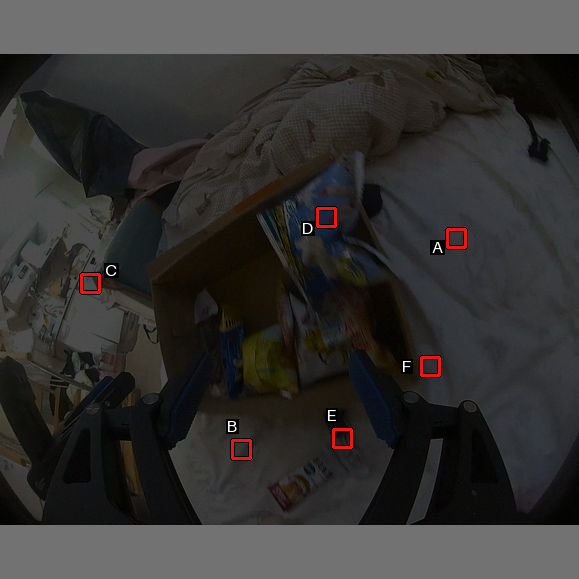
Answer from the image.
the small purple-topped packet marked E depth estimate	197mm
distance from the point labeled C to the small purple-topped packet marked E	3076mm
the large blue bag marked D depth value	128mm
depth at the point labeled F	179mm
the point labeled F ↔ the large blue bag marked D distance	178mm
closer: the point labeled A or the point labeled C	the point labeled A
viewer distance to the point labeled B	259mm
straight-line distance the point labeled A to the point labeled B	398mm
